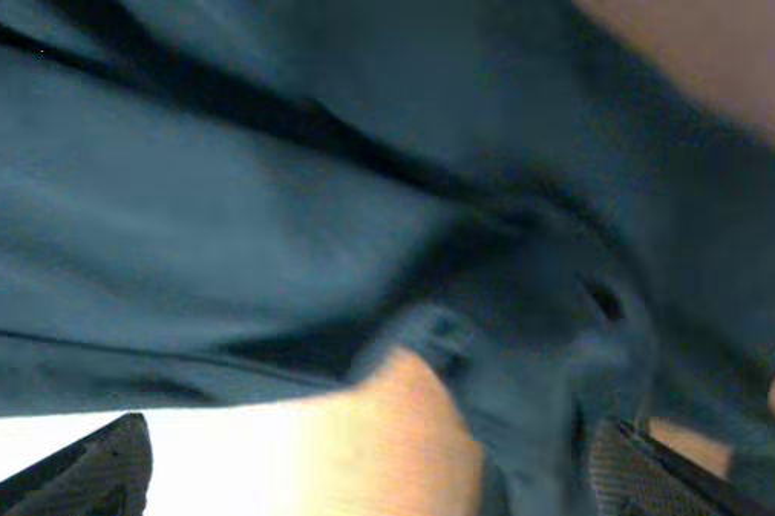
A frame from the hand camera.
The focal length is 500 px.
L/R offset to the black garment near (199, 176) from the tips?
It comes to 57mm left.
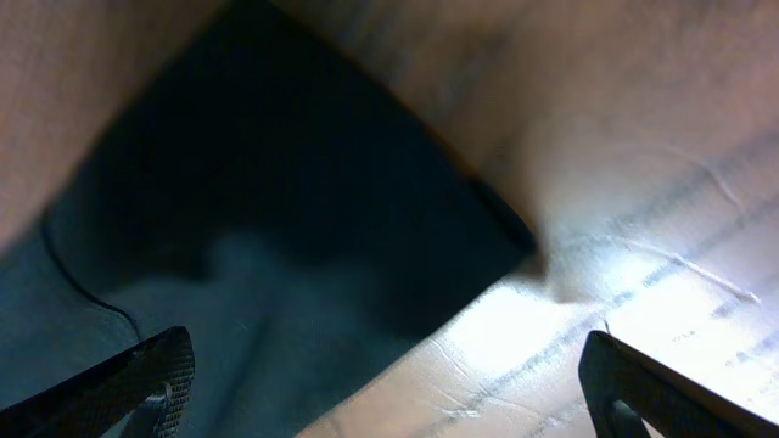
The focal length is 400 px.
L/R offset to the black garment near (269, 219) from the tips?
It comes to 34mm left.
